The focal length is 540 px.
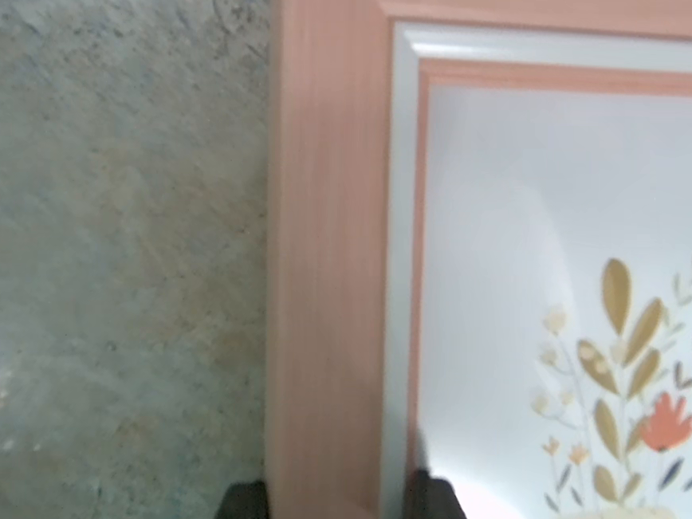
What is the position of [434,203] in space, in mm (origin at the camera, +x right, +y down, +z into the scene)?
(15, -9, 94)

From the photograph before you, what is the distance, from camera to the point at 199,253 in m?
0.093

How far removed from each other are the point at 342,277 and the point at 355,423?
2.1cm

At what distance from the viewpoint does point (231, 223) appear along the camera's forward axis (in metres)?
0.093

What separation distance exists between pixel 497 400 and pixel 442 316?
1.8cm

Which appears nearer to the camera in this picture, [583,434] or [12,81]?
[12,81]

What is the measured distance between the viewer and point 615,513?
11.1 centimetres

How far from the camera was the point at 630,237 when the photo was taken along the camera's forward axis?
100mm

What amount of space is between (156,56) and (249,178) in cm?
2.5

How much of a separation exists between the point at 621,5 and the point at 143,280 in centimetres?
9.0

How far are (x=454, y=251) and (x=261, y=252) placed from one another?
34 millimetres

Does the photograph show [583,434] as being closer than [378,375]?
No

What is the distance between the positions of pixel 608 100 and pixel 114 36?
0.086 m

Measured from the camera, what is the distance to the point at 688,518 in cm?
11.4

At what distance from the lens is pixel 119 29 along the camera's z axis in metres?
0.084

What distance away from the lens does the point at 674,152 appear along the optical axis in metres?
0.098

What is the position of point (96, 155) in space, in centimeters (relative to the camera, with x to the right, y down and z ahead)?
(-4.2, -1.6, 8.7)

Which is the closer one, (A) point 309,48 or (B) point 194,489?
(A) point 309,48

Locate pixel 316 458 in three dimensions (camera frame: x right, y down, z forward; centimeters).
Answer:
(-0.4, 2.7, 8.4)

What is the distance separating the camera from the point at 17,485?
0.096 metres

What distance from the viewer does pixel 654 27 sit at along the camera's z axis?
85mm
